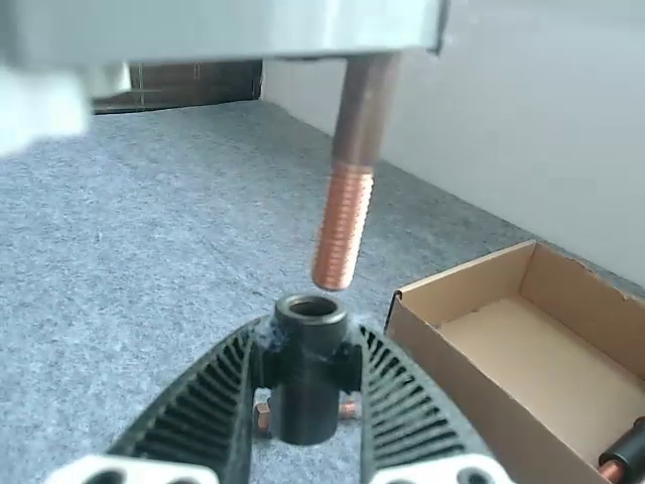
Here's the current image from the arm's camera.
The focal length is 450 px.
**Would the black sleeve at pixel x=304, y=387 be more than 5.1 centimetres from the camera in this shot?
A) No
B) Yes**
B)

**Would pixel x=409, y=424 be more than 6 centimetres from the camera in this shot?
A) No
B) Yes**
B)

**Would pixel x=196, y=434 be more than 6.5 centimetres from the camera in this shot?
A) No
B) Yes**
B)

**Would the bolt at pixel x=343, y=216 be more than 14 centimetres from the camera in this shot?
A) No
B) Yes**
A)

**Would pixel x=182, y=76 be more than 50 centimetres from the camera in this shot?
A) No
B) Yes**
B)

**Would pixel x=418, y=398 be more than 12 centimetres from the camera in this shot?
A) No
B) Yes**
A)

